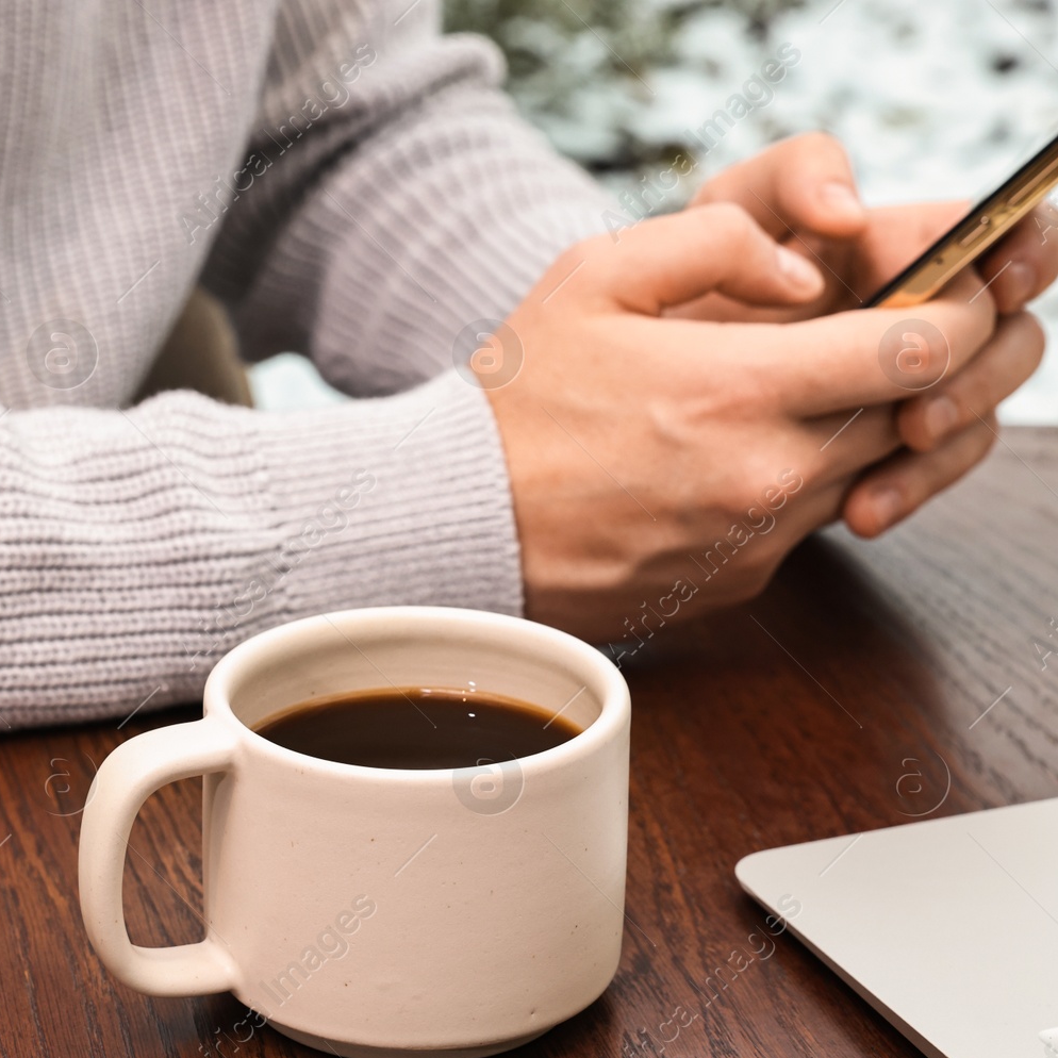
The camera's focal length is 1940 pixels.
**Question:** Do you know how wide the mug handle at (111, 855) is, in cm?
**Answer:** 3.1 centimeters

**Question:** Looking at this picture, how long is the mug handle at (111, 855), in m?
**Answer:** 0.054 meters

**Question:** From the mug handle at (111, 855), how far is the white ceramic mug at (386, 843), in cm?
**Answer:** 5.8 centimeters

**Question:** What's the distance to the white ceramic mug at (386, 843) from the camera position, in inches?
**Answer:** 15.5 inches

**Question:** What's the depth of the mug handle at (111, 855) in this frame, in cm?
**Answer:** 40.6 centimeters

